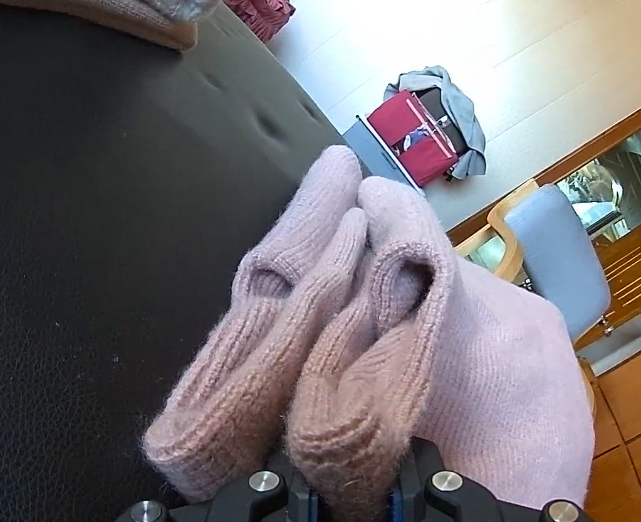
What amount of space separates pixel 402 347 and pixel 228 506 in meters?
0.059

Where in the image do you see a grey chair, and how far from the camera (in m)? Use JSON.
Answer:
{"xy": [559, 253], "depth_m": 0.904}

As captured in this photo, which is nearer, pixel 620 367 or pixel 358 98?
pixel 620 367

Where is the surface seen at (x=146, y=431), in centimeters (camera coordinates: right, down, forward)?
(-4.6, 4.3, 8.6)

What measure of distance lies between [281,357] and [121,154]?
0.108m

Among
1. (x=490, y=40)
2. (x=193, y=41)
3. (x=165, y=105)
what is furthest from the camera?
(x=490, y=40)

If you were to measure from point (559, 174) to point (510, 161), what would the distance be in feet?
1.183

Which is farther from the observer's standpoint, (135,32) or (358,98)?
(358,98)

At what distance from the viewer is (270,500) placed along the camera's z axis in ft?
0.228

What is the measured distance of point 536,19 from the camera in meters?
1.810

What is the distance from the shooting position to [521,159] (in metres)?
2.183

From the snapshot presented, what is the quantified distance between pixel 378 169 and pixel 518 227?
4.021ft

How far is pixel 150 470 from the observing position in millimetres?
81

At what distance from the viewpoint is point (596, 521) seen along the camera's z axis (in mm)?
774

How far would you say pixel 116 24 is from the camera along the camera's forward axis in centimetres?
17.8

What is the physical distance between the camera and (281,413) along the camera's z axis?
0.093m

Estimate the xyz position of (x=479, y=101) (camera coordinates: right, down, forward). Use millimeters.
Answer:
(964, -1023, 2126)

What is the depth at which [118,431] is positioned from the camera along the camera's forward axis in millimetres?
81

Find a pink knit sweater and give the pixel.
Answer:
[484,354]
